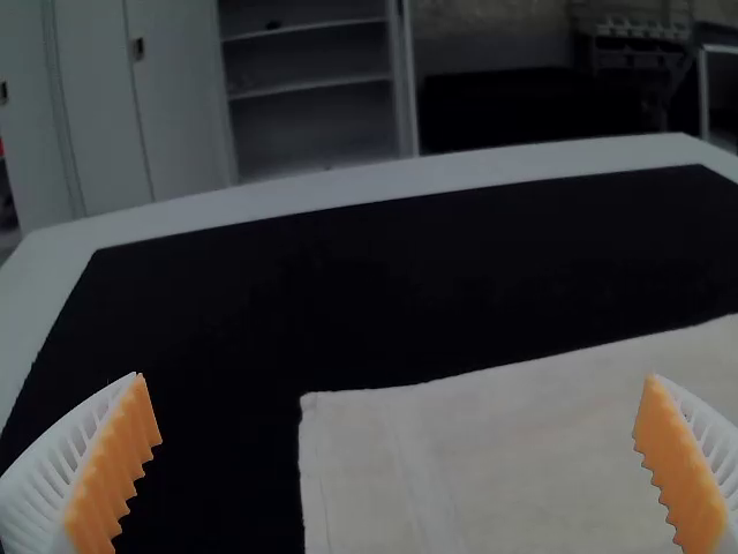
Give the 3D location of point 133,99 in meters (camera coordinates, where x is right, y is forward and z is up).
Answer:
(-1.550, 3.208, 1.085)

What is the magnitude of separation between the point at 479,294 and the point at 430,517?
292 millimetres

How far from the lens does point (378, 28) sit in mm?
3628

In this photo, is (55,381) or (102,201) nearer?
(55,381)

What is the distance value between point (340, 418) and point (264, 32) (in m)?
3.407

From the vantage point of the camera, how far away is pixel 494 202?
2.788ft

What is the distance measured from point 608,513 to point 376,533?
0.138m

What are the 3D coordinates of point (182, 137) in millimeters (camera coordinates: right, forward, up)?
(-1260, 3363, 862)

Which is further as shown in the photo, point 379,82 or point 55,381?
point 379,82

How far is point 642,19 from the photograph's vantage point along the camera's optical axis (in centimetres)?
386.8

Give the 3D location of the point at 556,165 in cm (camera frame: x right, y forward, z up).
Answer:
(26.0, 103.0, 20.7)

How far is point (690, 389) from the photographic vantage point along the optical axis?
17.20 inches

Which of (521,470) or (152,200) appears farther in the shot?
(152,200)

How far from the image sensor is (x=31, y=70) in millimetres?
2854

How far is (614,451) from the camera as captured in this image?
1.274 feet

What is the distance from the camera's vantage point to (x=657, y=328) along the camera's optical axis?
0.523m

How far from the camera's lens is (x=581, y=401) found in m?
0.443

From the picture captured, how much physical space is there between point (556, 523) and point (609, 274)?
0.351 m

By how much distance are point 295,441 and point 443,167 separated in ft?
2.350

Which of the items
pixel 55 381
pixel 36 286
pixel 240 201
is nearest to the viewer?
pixel 55 381

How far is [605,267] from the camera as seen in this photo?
2.113 ft

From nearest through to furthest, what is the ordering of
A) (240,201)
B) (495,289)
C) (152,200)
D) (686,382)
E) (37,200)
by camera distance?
(686,382)
(495,289)
(240,201)
(37,200)
(152,200)

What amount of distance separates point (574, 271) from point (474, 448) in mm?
291
